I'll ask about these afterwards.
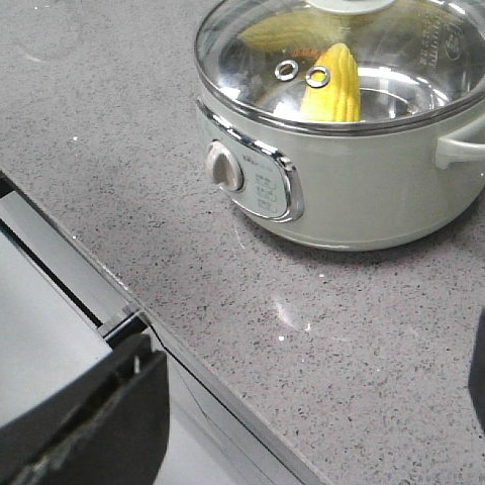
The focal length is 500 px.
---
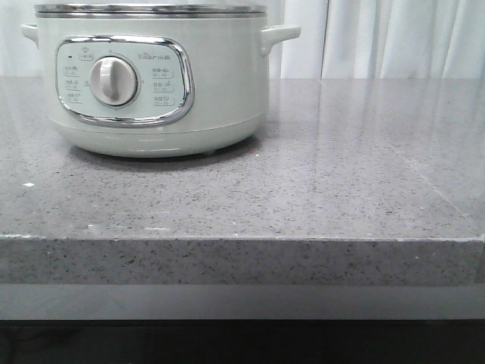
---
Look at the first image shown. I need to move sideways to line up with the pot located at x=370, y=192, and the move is 4 cm right.
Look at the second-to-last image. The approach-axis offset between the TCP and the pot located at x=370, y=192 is 23 cm.
